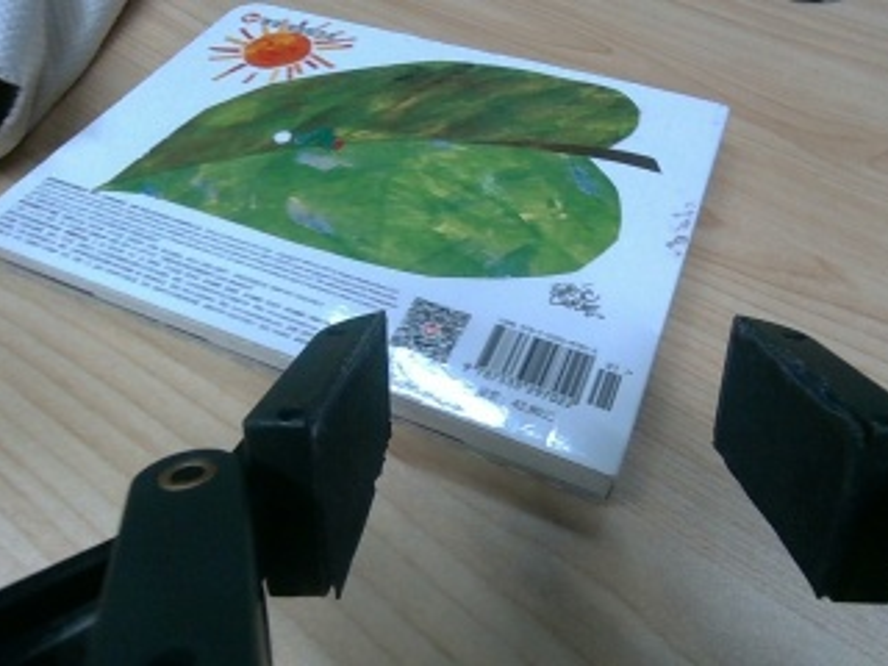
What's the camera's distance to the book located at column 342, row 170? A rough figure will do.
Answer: 17 centimetres
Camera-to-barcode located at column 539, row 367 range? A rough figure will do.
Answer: 13 centimetres
